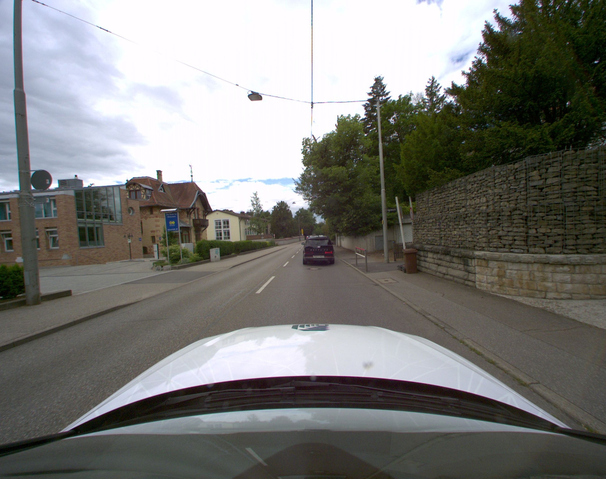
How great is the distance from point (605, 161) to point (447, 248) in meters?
3.35

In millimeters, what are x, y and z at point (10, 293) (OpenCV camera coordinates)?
(-8583, 1575, 6563)

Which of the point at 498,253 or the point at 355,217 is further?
the point at 355,217

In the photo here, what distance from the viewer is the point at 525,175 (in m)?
4.86

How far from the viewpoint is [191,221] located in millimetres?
33239

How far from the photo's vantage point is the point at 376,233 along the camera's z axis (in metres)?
19.4

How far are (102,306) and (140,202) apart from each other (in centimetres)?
2683

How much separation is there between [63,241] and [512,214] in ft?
88.0

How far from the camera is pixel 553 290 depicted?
4.45m

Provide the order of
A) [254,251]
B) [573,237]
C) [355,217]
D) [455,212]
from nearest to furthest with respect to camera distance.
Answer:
[573,237]
[455,212]
[355,217]
[254,251]

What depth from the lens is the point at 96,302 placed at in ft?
22.1

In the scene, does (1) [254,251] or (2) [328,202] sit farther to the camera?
(1) [254,251]

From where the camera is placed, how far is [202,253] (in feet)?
59.9

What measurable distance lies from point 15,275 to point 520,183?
1345 cm

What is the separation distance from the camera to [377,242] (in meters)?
19.4

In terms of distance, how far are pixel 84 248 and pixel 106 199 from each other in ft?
16.5

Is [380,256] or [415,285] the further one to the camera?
[380,256]

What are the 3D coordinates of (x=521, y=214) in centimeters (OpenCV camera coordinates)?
(458, -51, 484)

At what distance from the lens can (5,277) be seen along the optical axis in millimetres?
6437

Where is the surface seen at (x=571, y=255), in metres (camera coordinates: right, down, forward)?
(4.94, 0.32, 4.25)

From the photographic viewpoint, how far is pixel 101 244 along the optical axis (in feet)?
67.6

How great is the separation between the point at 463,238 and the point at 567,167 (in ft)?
7.98

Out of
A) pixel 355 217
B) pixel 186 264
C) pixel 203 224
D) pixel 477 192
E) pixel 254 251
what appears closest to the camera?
pixel 477 192
